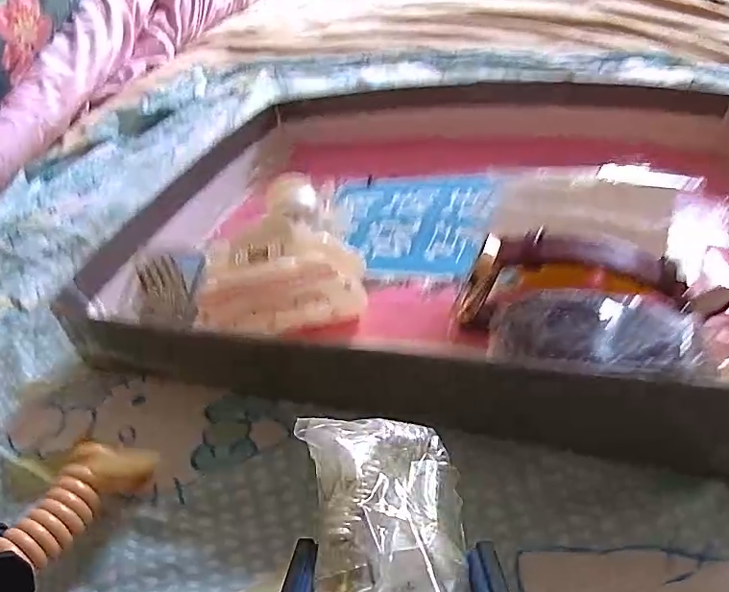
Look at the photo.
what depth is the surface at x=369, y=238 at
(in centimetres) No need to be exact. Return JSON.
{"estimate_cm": 29}
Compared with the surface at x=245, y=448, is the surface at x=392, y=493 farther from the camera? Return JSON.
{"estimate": false}
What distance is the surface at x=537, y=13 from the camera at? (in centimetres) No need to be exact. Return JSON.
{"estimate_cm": 59}
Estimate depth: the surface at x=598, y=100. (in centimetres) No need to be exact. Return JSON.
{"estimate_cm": 31}
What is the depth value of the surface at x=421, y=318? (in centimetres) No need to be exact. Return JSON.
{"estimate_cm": 23}
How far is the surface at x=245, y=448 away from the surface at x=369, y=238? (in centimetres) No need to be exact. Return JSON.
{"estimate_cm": 12}
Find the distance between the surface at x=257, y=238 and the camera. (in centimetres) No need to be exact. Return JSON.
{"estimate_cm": 24}
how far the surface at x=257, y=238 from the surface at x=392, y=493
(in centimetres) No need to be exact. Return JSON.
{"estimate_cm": 16}
